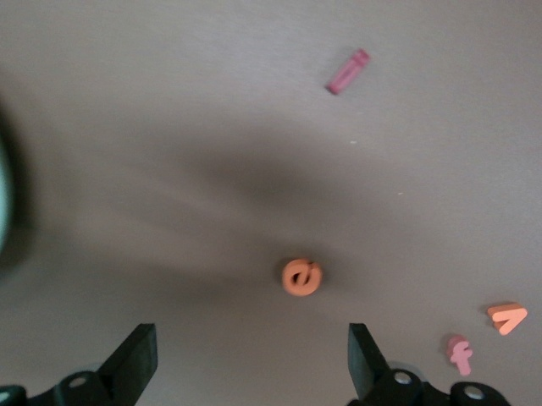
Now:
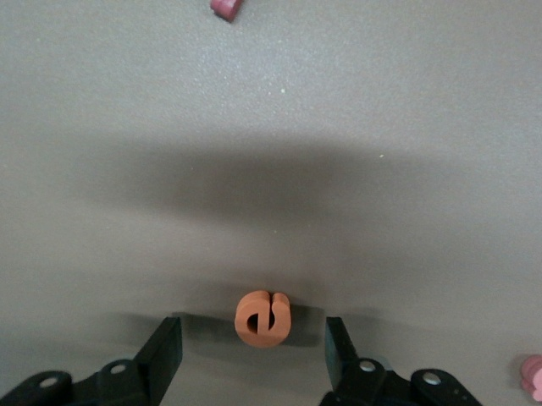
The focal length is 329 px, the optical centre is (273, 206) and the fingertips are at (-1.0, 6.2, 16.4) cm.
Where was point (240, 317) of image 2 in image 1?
[288, 274]
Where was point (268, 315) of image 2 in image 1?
[306, 275]
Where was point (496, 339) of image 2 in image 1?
[439, 320]
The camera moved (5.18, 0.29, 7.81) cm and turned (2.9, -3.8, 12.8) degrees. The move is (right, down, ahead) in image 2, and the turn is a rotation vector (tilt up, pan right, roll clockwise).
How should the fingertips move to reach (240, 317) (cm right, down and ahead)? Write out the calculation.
Same point in image 1: (288, 274)
Lens distortion: small
Without the rotation = (288, 274) rotated by (-2.9, 3.8, -12.8) degrees = (327, 284)
Disparity in x = 327 - 240 = 87 px
Pixels from centre = 327 - 273 = 54 px
Depth = (focal length * move right - pixels from centre * move ahead) / disparity = (329 * 5.18 - 54 * 7.81) / 87 = (1704.22 - 421.74) / 87 = 1282.48 / 87 = 14.7 cm
Right of the camera = (x - centre x) * depth / focal length = (240 - 273) * 14.7 / 329 = -1.5 cm
Down from the camera = (y - centre y) * depth / focal length = (317 - 206) * 14.7 / 329 = 5.0 cm
From the fingertips = (right, down, depth) - fingertips = (-1.5, 5.0, 14.7) - (-1.0, 6.2, 16.4) = (-0.5, -1.2, -1.7) cm
Between the fingers? maybe
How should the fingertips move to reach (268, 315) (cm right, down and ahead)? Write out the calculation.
Same point in image 1: (306, 275)
Lens distortion: small
Without the rotation = (306, 275) rotated by (-2.9, 3.8, -12.8) degrees = (345, 282)
Disparity in x = 345 - 268 = 77 px
Pixels from centre = 345 - 273 = 72 px
Depth = (focal length * move right - pixels from centre * move ahead) / disparity = (329 * 5.18 - 72 * 7.81) / 77 = (1704.22 - 562.32) / 77 = 1141.9 / 77 = 14.8 cm
Right of the camera = (x - centre x) * depth / focal length = (268 - 273) * 14.8 / 329 = -0.2 cm
Down from the camera = (y - centre y) * depth / focal length = (315 - 206) * 14.8 / 329 = 4.9 cm
From the fingertips = (right, down, depth) - fingertips = (-0.2, 4.9, 14.8) - (-1.0, 6.2, 16.4) = (0.8, -1.3, -1.6) cm
Between the fingers? maybe
